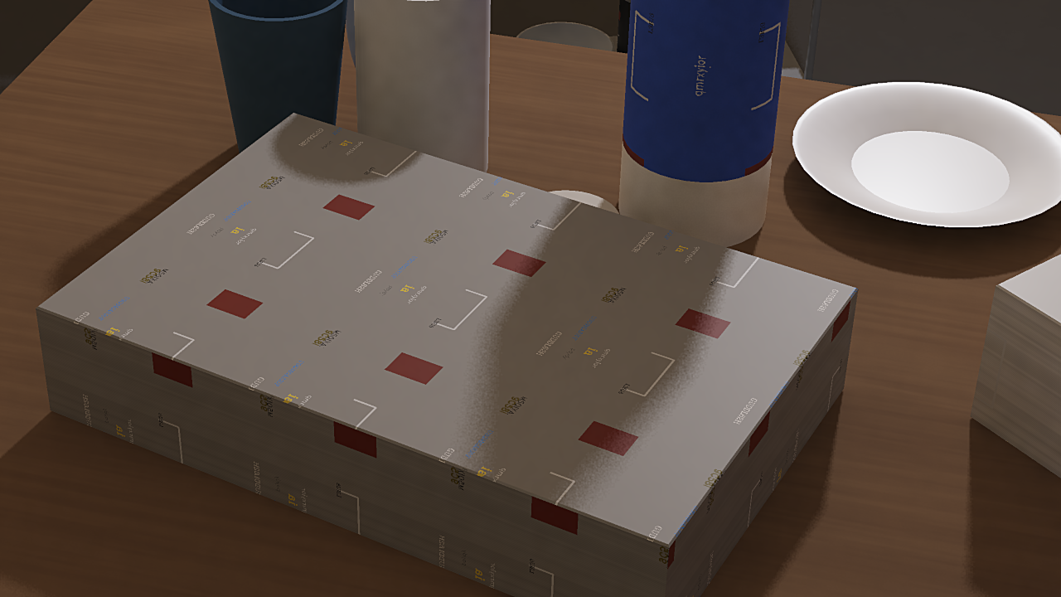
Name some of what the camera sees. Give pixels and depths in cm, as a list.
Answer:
- plate (932,154): 107.5 cm

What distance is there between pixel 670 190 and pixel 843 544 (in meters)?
0.23

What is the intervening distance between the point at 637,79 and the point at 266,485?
280 mm

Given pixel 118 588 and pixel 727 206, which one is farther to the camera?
pixel 727 206

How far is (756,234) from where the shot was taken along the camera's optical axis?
1014 mm

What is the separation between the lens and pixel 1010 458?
872 mm

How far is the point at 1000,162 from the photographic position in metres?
1.07

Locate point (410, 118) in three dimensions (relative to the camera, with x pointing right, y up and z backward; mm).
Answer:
(-60, 91, -1005)

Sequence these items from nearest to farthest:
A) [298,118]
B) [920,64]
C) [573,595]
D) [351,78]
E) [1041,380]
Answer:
[573,595] → [1041,380] → [298,118] → [351,78] → [920,64]

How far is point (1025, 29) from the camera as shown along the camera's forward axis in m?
3.09

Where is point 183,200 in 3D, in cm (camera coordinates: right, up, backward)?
(-16.0, 4.5, -92.0)

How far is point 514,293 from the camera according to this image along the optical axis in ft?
2.84

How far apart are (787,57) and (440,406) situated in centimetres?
224.5

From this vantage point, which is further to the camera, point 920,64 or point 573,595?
point 920,64

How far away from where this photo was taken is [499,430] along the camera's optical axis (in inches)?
31.04

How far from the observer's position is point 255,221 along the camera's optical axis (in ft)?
2.98

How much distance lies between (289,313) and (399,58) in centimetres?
19.0

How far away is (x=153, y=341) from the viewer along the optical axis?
0.83 metres
